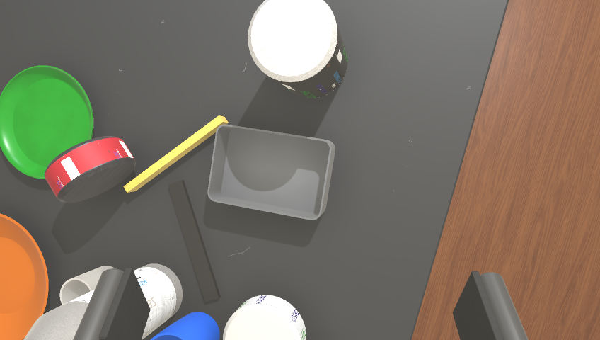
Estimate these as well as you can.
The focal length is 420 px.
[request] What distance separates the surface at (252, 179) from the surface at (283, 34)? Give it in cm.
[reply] 17.5 cm
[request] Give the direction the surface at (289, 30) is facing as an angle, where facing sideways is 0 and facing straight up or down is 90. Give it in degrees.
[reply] 90 deg
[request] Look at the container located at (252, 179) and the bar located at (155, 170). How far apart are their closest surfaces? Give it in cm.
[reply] 0.7 cm
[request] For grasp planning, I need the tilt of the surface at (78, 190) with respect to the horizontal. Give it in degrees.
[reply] 90 deg
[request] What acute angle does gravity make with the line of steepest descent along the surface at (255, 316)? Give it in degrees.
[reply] 90 deg
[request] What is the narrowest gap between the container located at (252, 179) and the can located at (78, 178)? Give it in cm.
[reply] 9.0 cm
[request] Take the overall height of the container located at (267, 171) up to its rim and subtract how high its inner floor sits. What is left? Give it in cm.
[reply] 3.3 cm
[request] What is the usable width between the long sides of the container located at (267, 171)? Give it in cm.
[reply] 7.7 cm
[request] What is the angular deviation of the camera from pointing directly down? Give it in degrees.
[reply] 11 deg
